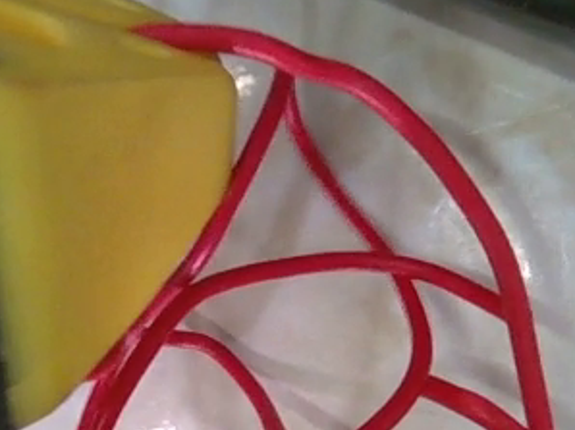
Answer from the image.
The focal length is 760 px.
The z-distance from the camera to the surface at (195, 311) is 13.0 cm.
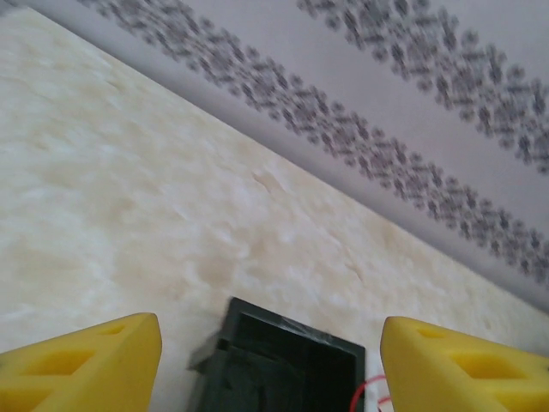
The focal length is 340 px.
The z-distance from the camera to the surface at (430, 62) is 34.4 cm.
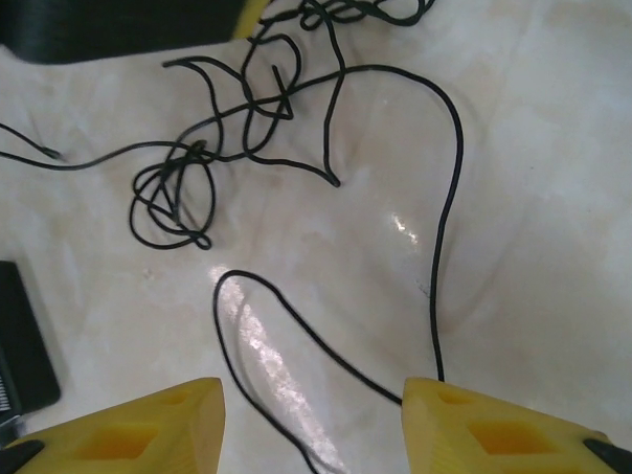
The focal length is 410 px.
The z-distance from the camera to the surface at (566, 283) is 12.0 cm.
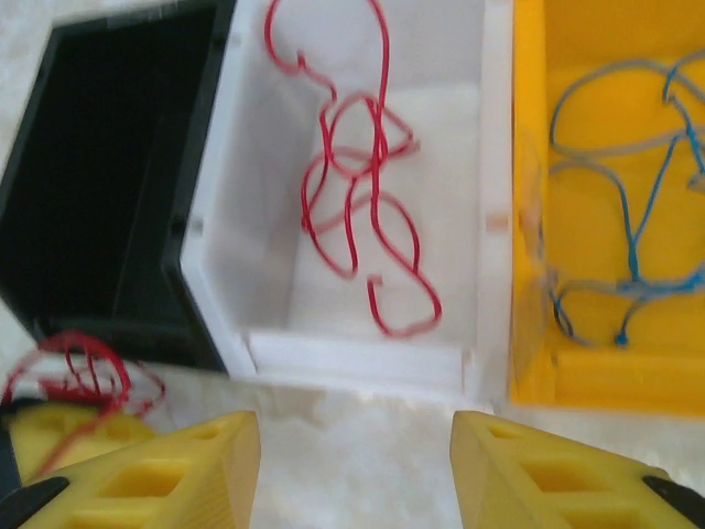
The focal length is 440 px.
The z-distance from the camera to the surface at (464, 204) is 22.0 cm.
